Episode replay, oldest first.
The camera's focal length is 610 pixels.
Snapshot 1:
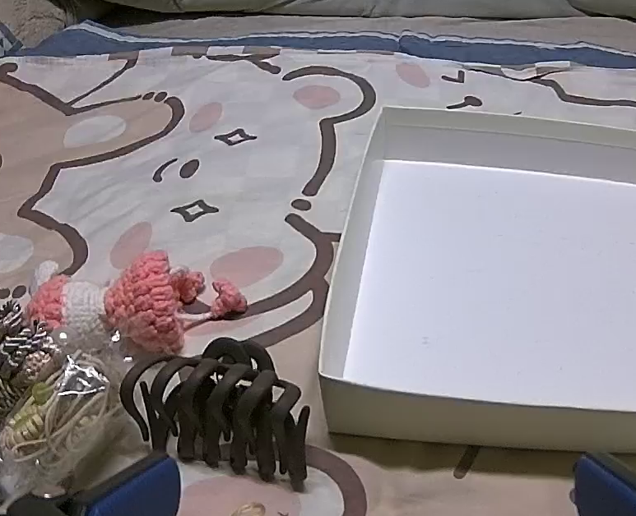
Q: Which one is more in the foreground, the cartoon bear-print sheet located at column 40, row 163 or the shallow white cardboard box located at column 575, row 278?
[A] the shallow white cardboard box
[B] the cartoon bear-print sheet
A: [A]
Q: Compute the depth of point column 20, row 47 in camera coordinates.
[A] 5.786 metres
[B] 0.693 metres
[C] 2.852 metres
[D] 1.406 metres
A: [B]
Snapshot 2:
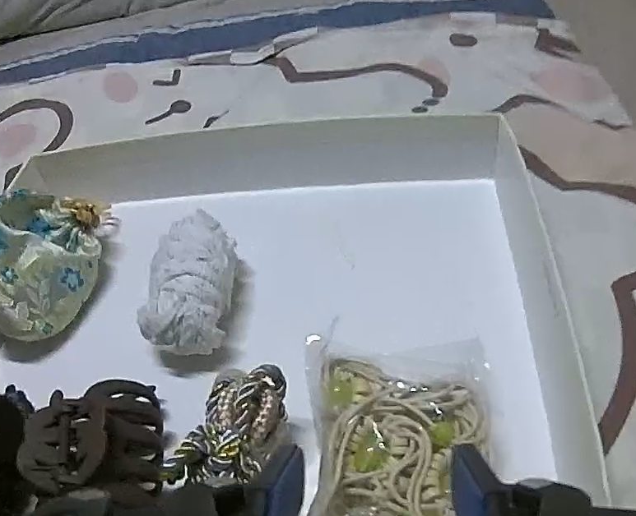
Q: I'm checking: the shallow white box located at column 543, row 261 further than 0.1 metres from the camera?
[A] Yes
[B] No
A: [A]
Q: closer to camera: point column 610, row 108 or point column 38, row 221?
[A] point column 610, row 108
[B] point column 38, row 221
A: [B]
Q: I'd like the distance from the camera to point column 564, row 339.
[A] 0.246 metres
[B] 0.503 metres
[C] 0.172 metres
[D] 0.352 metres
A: [A]
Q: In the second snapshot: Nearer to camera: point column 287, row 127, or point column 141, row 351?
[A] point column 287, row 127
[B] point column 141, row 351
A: [B]
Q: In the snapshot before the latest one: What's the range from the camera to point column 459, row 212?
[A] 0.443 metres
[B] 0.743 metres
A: [A]
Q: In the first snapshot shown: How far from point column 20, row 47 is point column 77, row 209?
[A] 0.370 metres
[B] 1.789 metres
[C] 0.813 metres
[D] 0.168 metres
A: [A]
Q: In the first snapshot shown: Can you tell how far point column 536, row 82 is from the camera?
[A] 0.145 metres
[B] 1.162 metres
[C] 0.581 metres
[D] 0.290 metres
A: [C]
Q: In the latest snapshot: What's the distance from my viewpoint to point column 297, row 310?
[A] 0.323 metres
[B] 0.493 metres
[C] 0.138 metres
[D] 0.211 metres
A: [A]
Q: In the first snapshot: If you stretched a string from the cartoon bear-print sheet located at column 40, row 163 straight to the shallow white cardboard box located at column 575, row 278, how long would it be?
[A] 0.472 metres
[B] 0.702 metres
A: [A]
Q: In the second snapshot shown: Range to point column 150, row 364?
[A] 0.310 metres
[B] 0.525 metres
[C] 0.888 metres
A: [A]
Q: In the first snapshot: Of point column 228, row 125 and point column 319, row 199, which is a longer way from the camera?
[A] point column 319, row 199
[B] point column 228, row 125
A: [B]
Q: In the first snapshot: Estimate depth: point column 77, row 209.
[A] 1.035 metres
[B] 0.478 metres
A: [B]
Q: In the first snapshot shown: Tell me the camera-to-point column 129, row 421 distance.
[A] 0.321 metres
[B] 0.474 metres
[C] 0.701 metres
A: [A]
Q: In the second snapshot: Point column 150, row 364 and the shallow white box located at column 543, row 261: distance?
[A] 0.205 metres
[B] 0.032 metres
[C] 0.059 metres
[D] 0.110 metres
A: [A]
